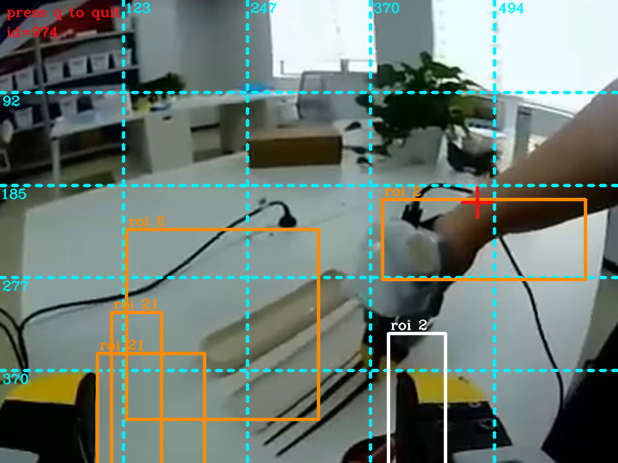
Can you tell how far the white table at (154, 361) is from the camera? ~0.39 m
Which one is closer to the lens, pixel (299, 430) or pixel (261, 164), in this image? Pixel (299, 430)
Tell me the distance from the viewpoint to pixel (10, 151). ~3.70 m
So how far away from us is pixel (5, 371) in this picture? ~1.09 m
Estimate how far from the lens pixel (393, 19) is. ~2.58 m
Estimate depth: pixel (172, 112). ~2.73 m
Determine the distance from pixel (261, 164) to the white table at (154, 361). ~0.79 m
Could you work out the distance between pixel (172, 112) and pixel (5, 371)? ~2.38 m
